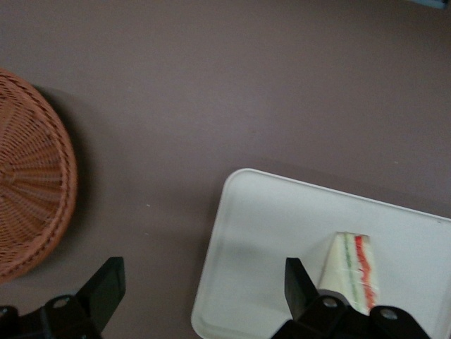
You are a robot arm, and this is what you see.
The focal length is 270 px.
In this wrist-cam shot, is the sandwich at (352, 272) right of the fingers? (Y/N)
Y
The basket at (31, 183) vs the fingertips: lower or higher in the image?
higher
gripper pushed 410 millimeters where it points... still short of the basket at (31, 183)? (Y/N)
N
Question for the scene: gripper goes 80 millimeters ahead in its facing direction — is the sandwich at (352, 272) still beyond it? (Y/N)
Y
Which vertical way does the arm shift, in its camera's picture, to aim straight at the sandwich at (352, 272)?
down
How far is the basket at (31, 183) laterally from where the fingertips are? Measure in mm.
271 millimeters to the left
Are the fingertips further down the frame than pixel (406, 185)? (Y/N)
Y
